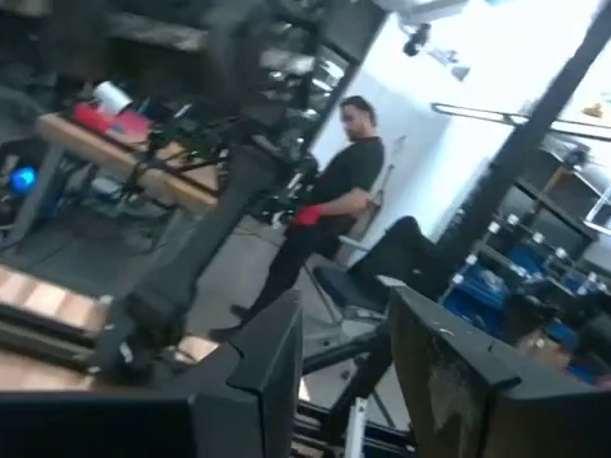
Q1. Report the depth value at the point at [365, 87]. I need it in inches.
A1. 182.5 in

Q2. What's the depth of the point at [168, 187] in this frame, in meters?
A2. 1.756 m

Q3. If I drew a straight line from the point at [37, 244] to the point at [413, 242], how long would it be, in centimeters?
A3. 224.1 cm

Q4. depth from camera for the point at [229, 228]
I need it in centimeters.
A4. 60.7 cm

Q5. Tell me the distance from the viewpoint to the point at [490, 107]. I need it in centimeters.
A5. 394.9 cm

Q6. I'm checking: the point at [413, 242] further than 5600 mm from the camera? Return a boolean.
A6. false

